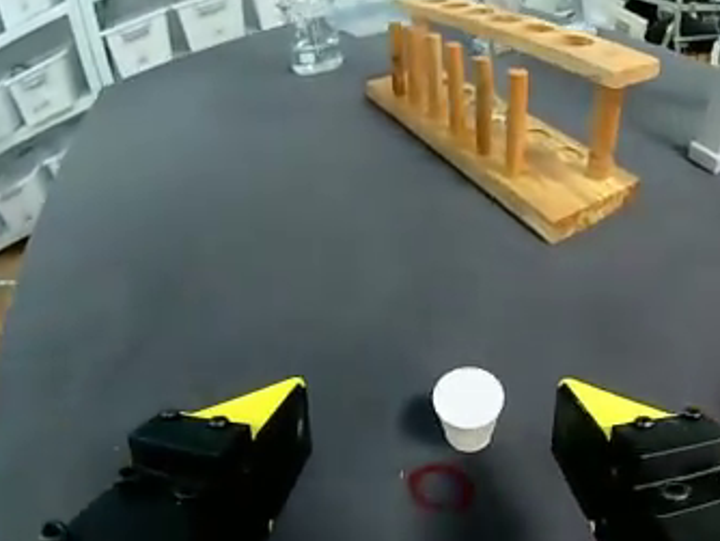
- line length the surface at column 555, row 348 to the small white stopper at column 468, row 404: 6 cm.
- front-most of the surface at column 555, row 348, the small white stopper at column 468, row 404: The small white stopper at column 468, row 404.
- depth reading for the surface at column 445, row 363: 17 cm.
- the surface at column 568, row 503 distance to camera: 12 cm.
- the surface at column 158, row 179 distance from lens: 34 cm.
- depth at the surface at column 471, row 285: 20 cm.
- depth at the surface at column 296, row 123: 37 cm.
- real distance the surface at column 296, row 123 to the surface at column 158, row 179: 12 cm.
